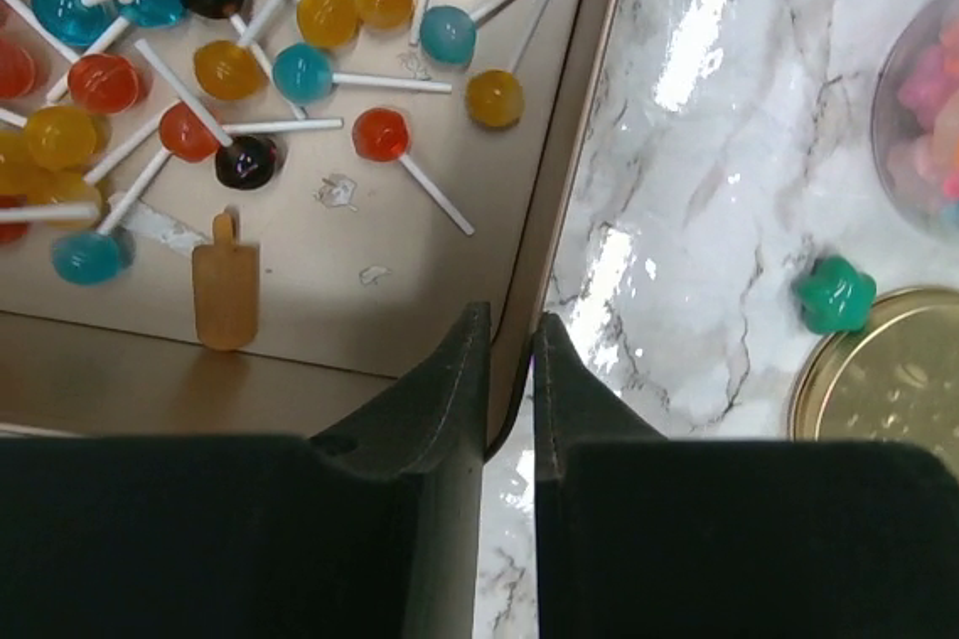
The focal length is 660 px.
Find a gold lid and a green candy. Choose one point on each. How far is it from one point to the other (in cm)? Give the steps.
Gold lid: pixel (941, 376), depth ≈ 20.4 cm
Green candy: pixel (836, 294), depth ≈ 19.4 cm
Gap across the image ≈ 4.6 cm
Depth gap = 20.4 - 19.4 = 1.0 cm
Straight-line distance = √(gap across the image² + depth gap²) = √(4.6² + 1.0²) = 4.7 cm
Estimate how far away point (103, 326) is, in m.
0.176
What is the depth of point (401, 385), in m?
0.099
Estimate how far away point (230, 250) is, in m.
0.172
